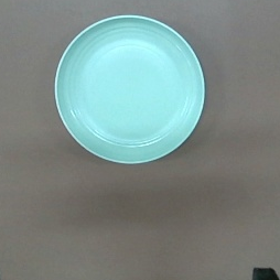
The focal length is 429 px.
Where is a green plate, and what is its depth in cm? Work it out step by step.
Pixel: (130, 90)
Endpoints: (54, 89), (204, 89)
Size in the image = 204 - 54 = 150 px
True size ≈ 19.9 cm
Depth = focal length * true size / size in the image = 429 * 19.9 / 150 = 56.9 cm
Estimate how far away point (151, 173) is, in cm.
61.6
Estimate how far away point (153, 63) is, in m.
0.58
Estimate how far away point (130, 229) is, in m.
0.63
